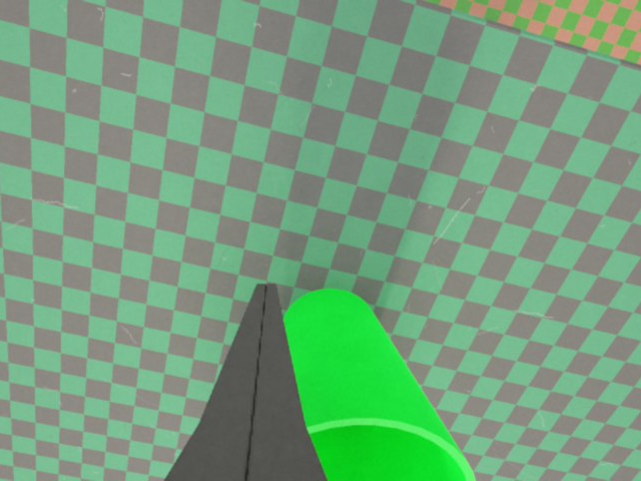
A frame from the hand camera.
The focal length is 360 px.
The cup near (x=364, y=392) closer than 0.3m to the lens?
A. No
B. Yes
B
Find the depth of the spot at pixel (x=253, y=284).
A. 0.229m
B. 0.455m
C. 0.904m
A
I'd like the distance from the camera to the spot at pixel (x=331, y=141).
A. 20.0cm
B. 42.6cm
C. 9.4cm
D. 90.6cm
A
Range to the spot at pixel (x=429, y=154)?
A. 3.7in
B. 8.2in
B
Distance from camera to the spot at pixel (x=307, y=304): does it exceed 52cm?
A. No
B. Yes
A
